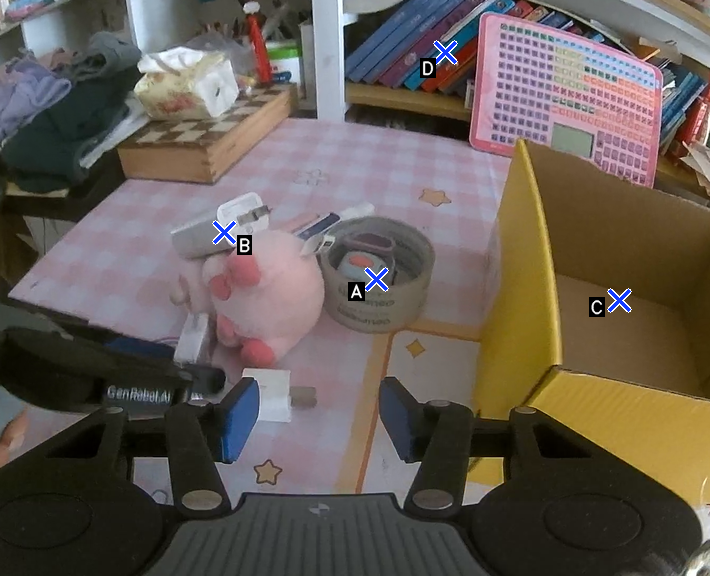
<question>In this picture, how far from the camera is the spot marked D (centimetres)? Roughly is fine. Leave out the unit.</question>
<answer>53</answer>
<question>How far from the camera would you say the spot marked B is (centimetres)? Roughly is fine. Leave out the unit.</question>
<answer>22</answer>
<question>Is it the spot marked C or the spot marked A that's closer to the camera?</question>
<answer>spot marked A</answer>
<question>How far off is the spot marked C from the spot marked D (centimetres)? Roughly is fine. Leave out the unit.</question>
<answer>45</answer>
